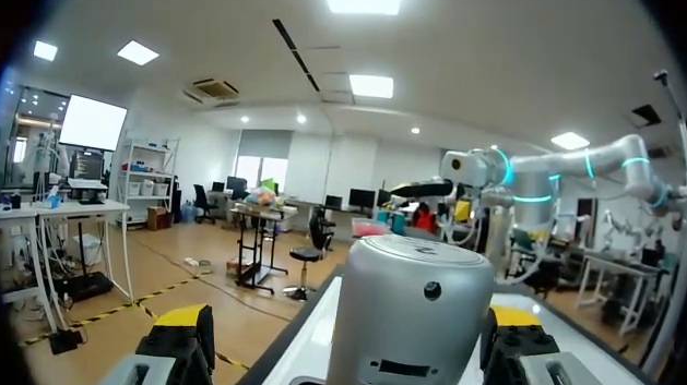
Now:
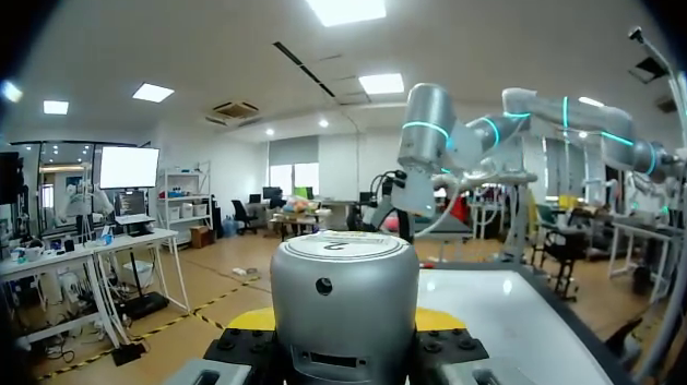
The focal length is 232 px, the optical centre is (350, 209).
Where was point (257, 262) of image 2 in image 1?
[211, 254]
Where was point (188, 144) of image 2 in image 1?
[161, 117]
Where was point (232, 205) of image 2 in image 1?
[193, 190]
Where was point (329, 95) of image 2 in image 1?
[314, 89]
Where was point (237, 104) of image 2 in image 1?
[219, 82]
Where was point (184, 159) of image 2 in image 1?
[153, 133]
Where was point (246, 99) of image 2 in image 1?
[228, 79]
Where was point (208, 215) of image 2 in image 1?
[167, 196]
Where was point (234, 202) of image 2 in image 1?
[196, 187]
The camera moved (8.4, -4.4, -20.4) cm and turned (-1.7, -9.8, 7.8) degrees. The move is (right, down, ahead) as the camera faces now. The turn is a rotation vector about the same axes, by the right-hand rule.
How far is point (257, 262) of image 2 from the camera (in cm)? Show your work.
Same point in image 1: (211, 254)
Lens distortion: too large to triangulate
Estimated depth ≈ 314.7 cm
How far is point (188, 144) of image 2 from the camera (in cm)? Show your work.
Same point in image 1: (161, 117)
Lens distortion: too large to triangulate
Estimated depth ≈ 383.9 cm
